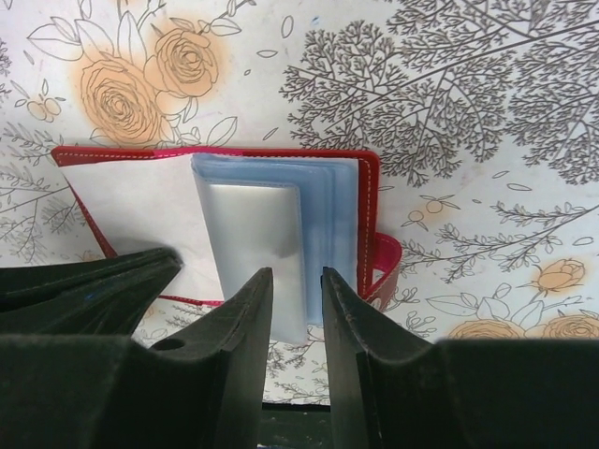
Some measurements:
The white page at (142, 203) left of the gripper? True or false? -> True
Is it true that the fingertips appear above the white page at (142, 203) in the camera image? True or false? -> False
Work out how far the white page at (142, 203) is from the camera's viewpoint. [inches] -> 7.3 inches
